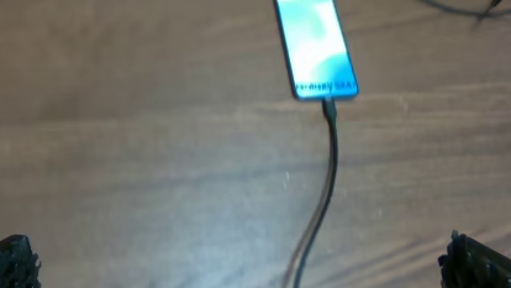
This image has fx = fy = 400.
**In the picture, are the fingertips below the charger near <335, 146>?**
Yes.

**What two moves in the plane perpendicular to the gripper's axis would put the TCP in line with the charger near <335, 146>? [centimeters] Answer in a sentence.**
The sideways and vertical offset from the gripper's axis to the charger near <335, 146> is 11.2 cm right and 14.2 cm down.

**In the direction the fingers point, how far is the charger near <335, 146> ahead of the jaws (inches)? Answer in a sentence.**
In the pointing direction, the distance still to close between the jaws and the charger near <335, 146> is 11.6 in.

